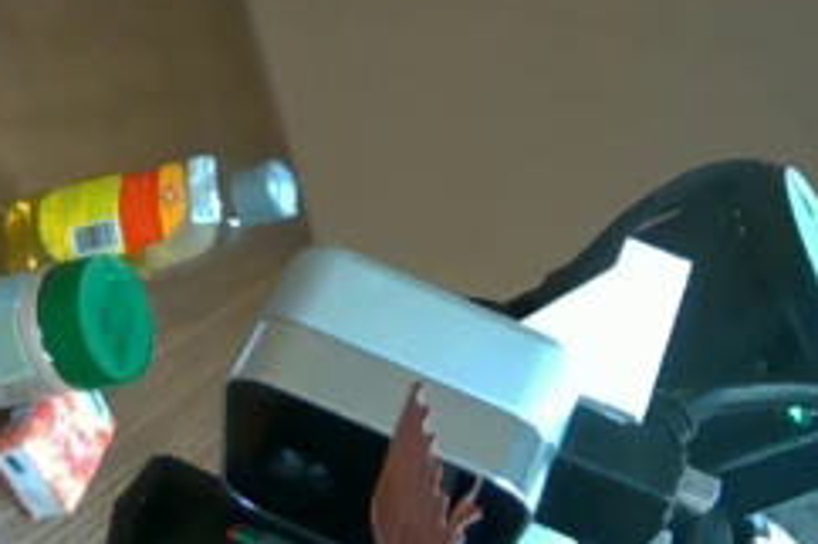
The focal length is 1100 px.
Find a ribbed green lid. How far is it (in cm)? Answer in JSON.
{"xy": [92, 302], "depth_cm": 52.6}
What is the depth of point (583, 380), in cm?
14.3
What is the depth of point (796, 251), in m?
0.211
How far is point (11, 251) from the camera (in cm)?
59.8
